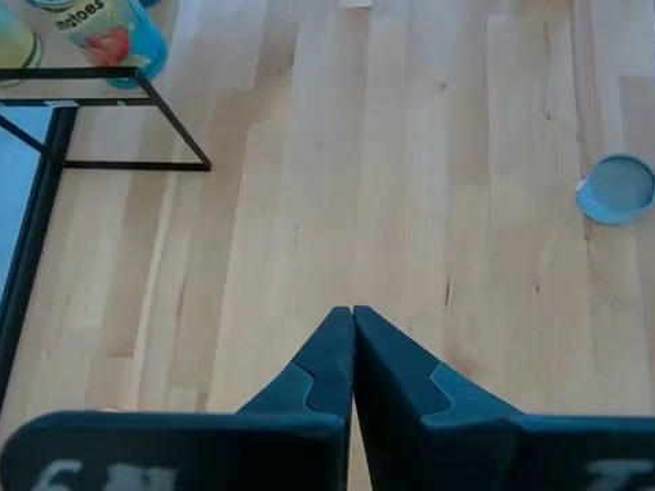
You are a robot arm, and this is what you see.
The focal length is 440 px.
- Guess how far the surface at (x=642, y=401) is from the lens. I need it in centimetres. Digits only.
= 41.8
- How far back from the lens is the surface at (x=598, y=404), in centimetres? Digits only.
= 42.1
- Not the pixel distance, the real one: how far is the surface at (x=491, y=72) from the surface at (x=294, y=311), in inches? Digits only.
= 14.2
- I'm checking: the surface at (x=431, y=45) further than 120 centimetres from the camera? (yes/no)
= No.
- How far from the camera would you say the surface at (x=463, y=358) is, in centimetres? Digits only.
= 44.3
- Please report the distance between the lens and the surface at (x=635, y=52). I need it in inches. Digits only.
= 20.5
